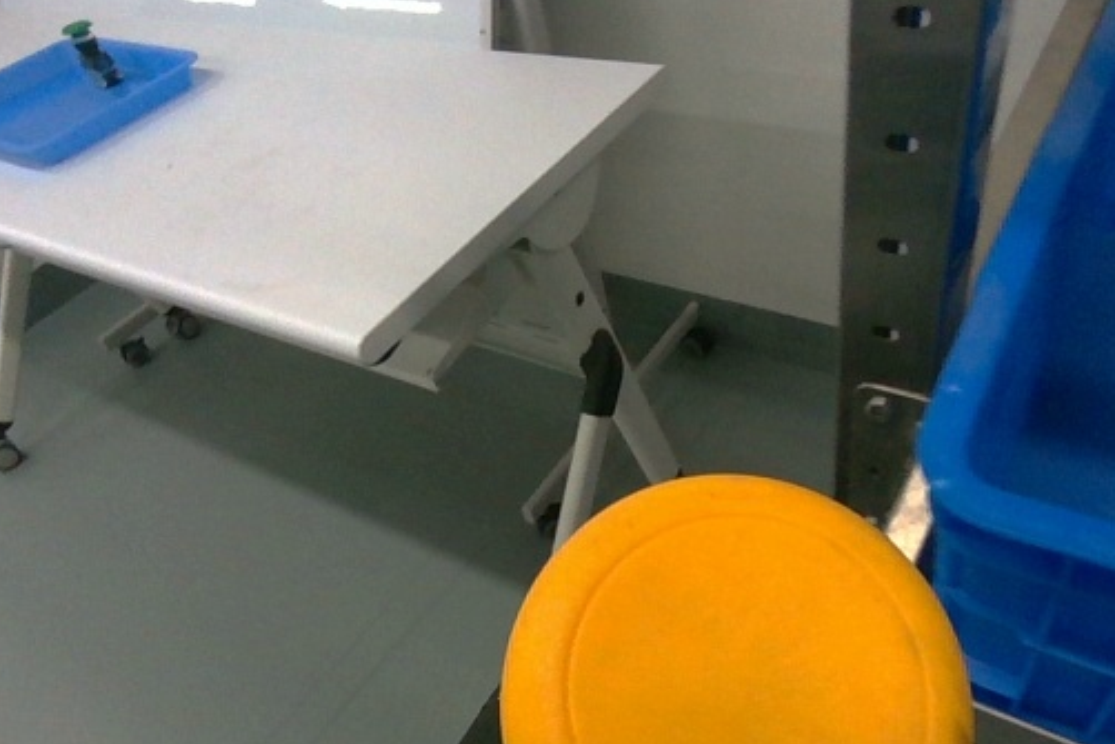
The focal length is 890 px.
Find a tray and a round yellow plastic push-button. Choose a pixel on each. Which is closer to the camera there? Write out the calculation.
Tray: pixel (38, 109), depth ~ 115.2 cm
Round yellow plastic push-button: pixel (740, 714), depth ~ 6.9 cm
Compare the depths: 6.9 < 115.2
Closer: round yellow plastic push-button
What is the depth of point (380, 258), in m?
0.75
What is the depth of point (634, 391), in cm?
119.7
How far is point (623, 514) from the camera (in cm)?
7.8
